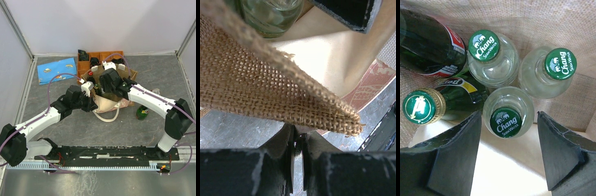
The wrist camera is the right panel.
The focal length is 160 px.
In terms of distance to the camera, which is greater: point 527,28 or point 578,127?
Answer: Point 578,127.
What's the distance from my viewpoint to the green cap near 506,121?
Answer: Roughly 5.1in.
Can you see whether the dark green bottle near 425,41 or point 532,56 is farther from the camera?
Answer: Point 532,56.
Taking the gold-rimmed cap near 419,107 as the closer one, how much farther is point 508,46?
Answer: Roughly 2.1in.
Hey, which is nearer the camera, point 425,148 or point 404,27?
Answer: Point 425,148.
How far is point 481,80 from me, looking through this camera?
Answer: Roughly 7.3in.
